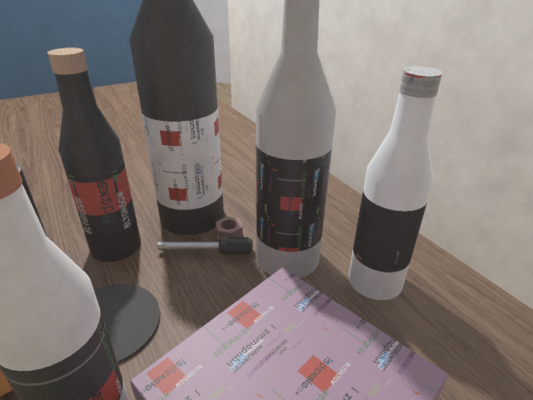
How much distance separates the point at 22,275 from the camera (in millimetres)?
194

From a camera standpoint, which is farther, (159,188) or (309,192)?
(159,188)

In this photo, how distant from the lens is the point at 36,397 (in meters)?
0.225

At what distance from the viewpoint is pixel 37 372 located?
0.213 meters

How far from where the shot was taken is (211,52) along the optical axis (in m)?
0.406

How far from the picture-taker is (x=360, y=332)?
31.9 centimetres

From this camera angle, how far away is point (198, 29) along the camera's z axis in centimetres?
38.7

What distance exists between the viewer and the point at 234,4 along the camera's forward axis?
1092mm

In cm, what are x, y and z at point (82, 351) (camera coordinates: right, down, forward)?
(-10.8, 8.9, 22.6)

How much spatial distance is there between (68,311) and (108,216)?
225mm

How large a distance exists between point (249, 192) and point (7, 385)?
1.230 ft

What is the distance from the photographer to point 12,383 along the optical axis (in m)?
0.222

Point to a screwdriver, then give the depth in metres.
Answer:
(222, 246), 0.456 metres

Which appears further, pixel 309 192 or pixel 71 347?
pixel 309 192

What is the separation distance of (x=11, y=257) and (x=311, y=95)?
24.7cm

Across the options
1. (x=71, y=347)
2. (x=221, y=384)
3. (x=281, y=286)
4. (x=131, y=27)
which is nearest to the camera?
(x=71, y=347)

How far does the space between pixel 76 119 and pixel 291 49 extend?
216mm

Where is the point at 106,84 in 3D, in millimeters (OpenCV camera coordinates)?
(-434, -313, 1040)
